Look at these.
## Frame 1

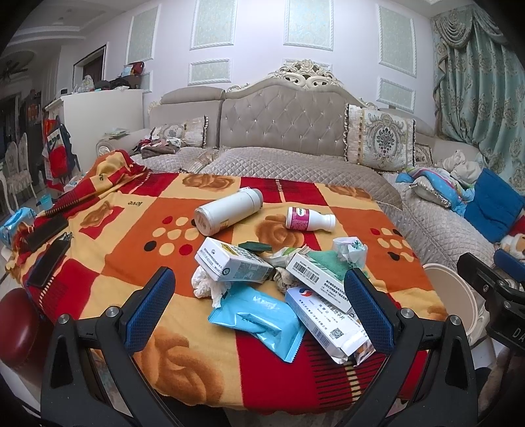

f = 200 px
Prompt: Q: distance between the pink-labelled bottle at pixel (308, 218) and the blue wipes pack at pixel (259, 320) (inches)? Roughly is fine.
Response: 10 in

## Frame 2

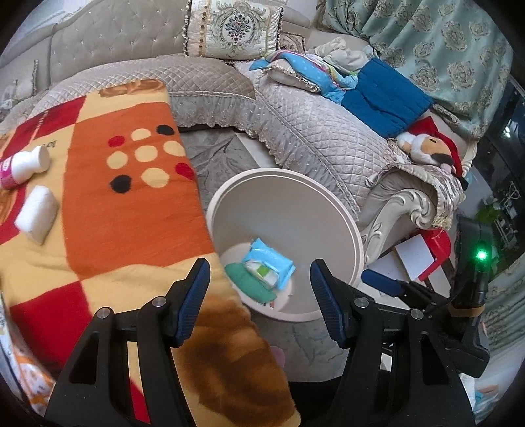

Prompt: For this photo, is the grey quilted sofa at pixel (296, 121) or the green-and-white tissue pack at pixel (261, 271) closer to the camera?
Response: The green-and-white tissue pack

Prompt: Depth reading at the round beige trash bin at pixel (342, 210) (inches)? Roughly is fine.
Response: 14 in

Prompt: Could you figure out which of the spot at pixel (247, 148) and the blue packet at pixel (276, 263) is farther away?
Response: The spot at pixel (247, 148)

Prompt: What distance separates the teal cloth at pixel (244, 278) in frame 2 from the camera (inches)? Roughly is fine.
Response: 17 in

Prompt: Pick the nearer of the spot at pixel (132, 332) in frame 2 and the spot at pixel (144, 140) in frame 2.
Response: The spot at pixel (132, 332) in frame 2

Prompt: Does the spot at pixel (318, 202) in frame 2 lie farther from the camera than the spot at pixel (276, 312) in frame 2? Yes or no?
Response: Yes

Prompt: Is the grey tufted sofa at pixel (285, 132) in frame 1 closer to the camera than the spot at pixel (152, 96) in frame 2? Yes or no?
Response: No

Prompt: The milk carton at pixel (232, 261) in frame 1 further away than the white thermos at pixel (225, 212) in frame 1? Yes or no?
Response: No

